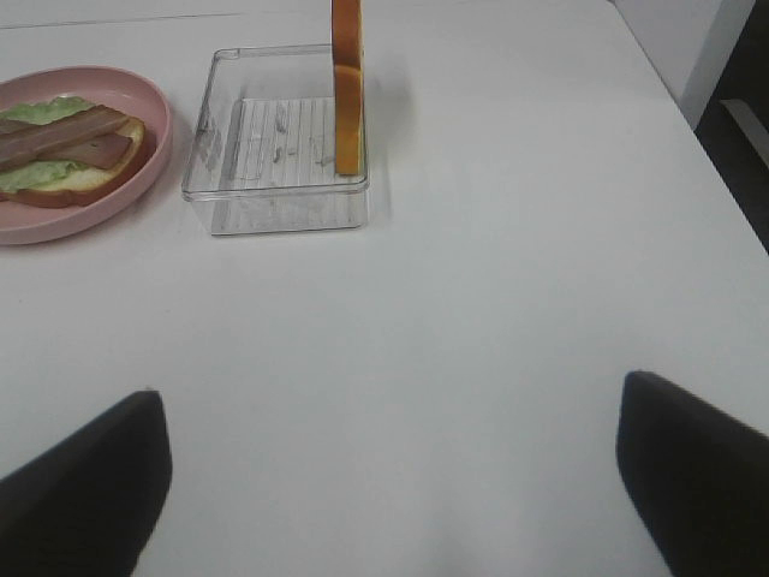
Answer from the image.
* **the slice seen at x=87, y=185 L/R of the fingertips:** Left
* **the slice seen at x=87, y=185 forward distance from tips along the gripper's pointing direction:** 35.8 centimetres
